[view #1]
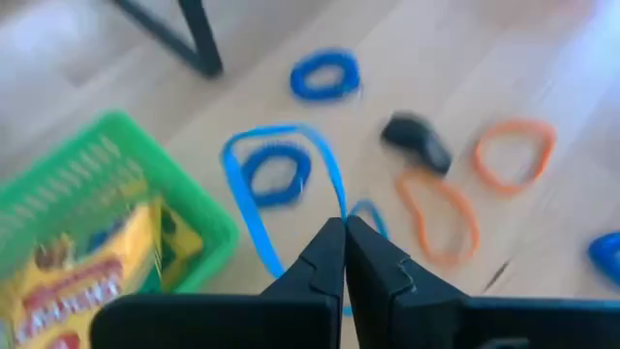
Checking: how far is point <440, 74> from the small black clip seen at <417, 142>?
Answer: 8.4 centimetres
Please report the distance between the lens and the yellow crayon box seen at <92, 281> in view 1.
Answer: 14.3 centimetres
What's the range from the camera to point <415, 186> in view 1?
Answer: 22.6 centimetres
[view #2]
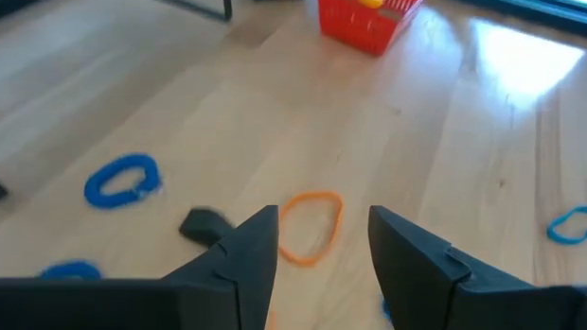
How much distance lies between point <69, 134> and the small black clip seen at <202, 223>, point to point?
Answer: 16.5 centimetres
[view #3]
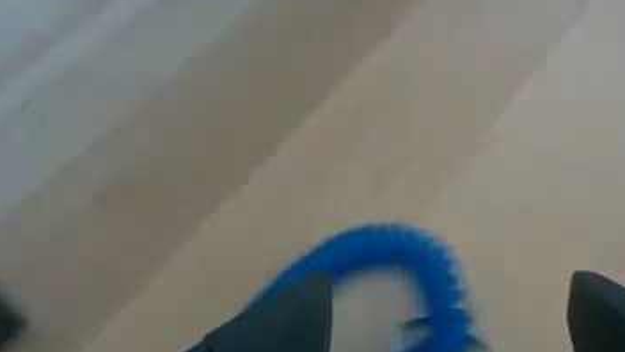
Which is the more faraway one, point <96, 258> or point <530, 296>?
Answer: point <96, 258>
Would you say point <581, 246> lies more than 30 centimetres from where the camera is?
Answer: nope
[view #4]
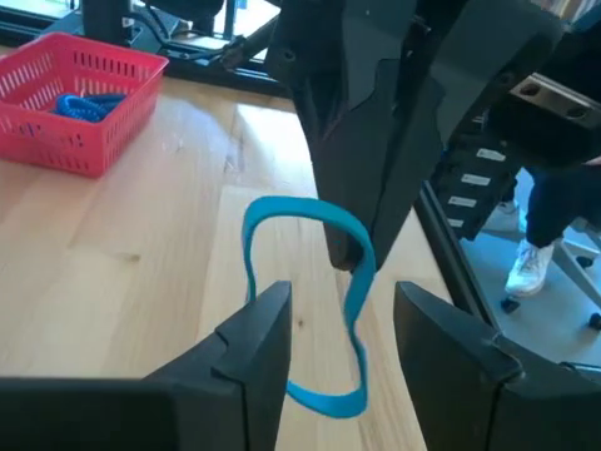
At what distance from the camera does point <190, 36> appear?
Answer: 57.0 centimetres
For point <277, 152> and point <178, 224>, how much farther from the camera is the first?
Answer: 11.8 centimetres
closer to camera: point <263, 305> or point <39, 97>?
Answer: point <263, 305>
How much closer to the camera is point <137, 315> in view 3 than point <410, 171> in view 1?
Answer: 7.3 centimetres
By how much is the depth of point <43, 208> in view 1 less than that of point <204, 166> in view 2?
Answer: 9.1 centimetres
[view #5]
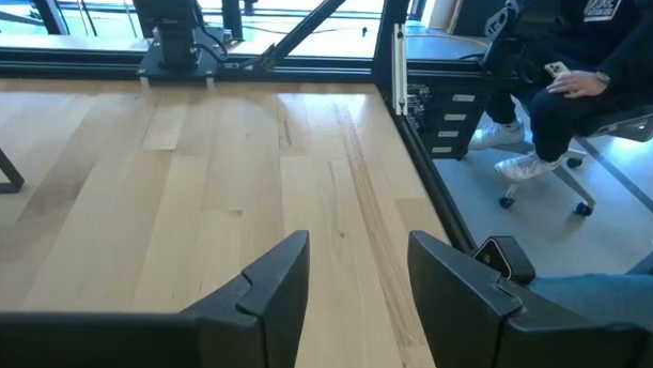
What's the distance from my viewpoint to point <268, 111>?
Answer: 57.1 centimetres
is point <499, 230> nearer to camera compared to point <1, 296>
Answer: nope
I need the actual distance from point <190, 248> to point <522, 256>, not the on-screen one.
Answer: 33.3 centimetres
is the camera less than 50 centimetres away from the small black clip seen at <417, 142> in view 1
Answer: yep
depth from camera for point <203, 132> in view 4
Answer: 43.5 centimetres
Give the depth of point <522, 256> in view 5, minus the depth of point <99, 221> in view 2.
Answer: 9.5 centimetres
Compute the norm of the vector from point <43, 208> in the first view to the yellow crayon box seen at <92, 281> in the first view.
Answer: 7.1 centimetres
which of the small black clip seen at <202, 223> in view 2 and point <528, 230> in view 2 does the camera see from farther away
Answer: point <528, 230> in view 2
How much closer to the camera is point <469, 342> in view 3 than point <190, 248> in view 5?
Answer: 23.2 centimetres
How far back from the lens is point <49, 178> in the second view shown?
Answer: 25.1 centimetres
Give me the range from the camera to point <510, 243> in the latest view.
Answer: 33.7 centimetres
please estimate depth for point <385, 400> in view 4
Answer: 24.4 centimetres
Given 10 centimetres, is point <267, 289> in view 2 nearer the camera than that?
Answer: yep
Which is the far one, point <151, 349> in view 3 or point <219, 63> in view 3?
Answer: point <219, 63> in view 3
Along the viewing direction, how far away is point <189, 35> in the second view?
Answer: 38.3 centimetres
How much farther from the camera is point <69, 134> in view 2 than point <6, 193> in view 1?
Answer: 11.6 centimetres
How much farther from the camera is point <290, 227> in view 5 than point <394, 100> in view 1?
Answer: 14.7 centimetres
